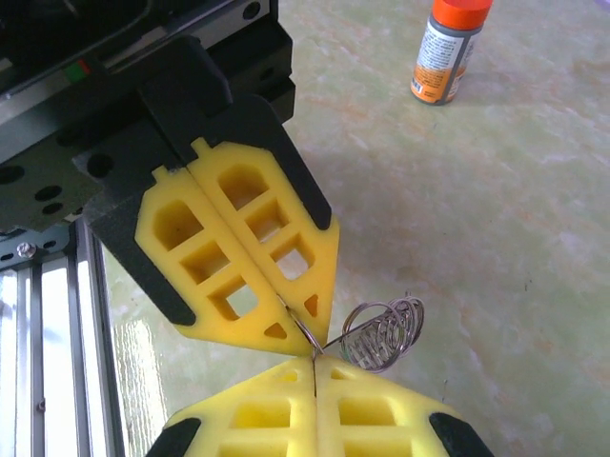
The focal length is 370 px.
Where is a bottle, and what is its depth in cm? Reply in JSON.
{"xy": [456, 21], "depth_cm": 33.8}
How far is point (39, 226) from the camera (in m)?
0.11
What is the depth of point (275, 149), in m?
0.10
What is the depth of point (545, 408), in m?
0.26
